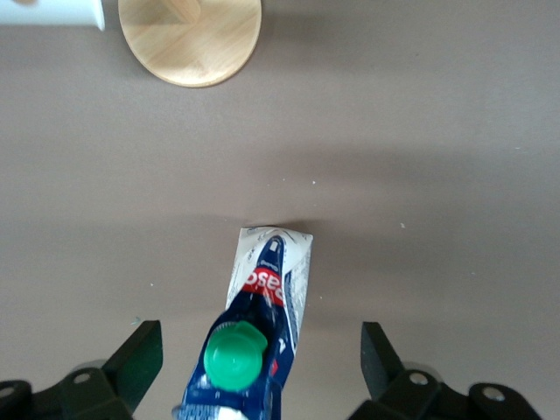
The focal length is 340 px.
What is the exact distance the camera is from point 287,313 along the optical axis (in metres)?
0.218

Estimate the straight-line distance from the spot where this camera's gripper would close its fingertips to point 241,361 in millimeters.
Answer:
15

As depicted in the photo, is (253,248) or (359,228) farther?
(359,228)

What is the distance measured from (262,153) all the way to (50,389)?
0.261 metres

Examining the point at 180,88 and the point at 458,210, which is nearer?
the point at 180,88

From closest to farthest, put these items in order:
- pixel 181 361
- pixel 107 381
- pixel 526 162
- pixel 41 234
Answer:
pixel 107 381
pixel 526 162
pixel 41 234
pixel 181 361

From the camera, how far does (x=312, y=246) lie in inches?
14.02

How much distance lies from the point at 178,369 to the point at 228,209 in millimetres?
207

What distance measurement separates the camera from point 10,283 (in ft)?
1.234

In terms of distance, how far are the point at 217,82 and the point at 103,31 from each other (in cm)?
11.6

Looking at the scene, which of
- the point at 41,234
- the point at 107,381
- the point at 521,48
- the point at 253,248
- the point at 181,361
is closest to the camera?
the point at 107,381

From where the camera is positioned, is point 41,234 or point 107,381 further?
point 41,234

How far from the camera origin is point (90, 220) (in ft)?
1.170

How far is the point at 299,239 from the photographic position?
291 mm

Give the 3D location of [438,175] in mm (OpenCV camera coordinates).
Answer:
(155, -38, 336)

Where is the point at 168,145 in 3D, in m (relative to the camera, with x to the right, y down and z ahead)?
(-0.113, -0.068, 0.335)

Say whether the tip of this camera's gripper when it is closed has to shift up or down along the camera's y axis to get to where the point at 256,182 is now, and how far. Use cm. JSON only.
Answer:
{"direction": "up", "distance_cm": 9.4}

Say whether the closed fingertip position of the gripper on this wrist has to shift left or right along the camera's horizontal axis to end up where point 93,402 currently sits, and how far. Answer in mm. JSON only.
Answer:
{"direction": "left", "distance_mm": 41}

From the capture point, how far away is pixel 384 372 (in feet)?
0.381

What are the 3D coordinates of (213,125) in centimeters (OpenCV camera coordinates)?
(-6.7, -8.6, 33.0)

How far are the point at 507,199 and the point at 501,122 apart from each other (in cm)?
7.8

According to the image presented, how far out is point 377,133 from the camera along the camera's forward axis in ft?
1.074

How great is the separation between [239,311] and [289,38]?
0.249 m

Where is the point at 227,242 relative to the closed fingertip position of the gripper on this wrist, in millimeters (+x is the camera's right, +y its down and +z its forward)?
(-48, -32, 194)

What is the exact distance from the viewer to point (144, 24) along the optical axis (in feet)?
0.989

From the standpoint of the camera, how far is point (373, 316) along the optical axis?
37.5 cm

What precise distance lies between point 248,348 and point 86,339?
31.8 cm
